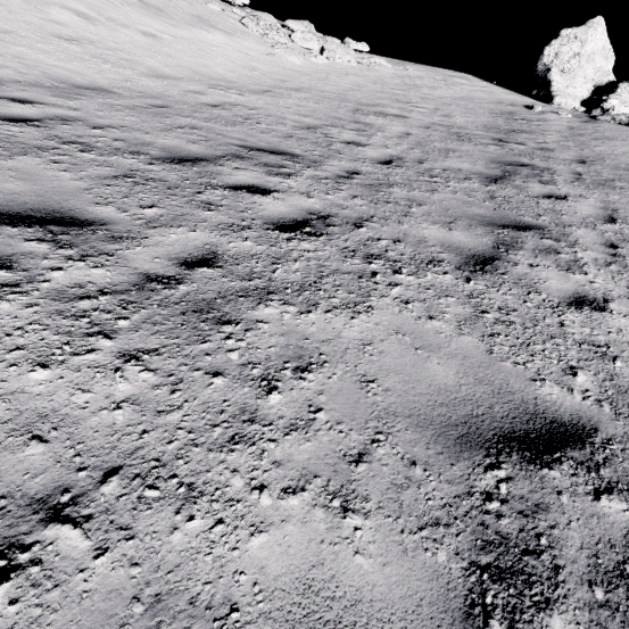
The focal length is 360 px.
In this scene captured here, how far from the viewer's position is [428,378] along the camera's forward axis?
2.45 metres

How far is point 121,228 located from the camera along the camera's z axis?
3304mm

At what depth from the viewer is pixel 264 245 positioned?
12.0ft

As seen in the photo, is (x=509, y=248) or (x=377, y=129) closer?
(x=509, y=248)

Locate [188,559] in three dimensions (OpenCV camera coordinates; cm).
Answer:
(-48, 94, 138)

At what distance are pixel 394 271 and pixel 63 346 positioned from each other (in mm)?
2819

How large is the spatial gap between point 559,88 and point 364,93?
8751 mm

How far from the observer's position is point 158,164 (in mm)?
4812

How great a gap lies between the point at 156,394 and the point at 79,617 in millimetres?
973

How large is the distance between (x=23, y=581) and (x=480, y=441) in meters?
2.14

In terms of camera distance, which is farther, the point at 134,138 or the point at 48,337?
the point at 134,138

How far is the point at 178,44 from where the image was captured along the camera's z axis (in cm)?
1143

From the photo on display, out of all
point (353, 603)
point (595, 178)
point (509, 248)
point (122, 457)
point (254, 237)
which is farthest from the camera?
point (595, 178)

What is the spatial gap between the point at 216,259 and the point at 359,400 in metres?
1.84

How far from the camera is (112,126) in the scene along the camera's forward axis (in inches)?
222

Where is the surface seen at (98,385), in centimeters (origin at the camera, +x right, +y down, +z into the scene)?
(-115, 38, 197)

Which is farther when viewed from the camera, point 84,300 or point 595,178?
point 595,178

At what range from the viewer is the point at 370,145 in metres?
8.08

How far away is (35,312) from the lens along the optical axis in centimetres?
229

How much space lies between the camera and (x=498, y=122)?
12154 millimetres

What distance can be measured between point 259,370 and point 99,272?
149 cm

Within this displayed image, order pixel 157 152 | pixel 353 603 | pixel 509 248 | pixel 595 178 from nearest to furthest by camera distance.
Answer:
pixel 353 603 < pixel 509 248 < pixel 157 152 < pixel 595 178

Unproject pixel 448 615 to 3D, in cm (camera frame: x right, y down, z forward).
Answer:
(52, 116, 136)
